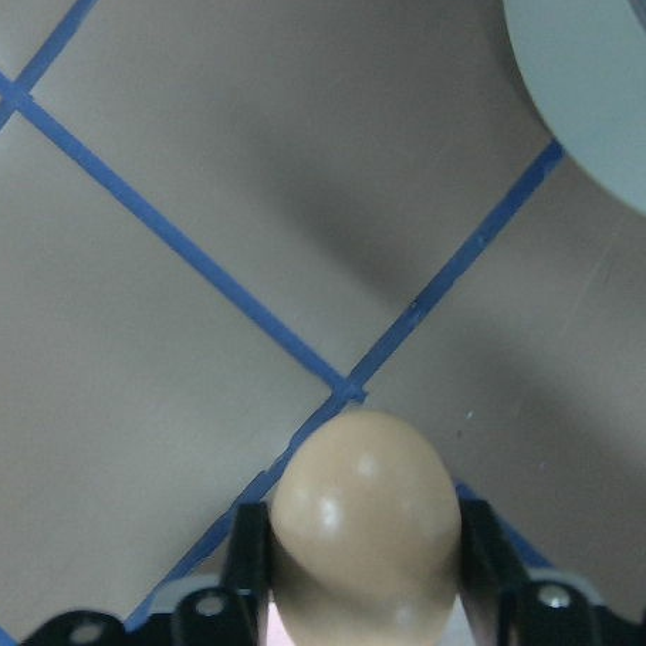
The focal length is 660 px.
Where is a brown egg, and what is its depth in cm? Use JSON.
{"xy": [364, 510], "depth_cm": 13.6}
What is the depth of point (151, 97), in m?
0.34
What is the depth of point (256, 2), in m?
0.34
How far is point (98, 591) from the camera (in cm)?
36.6
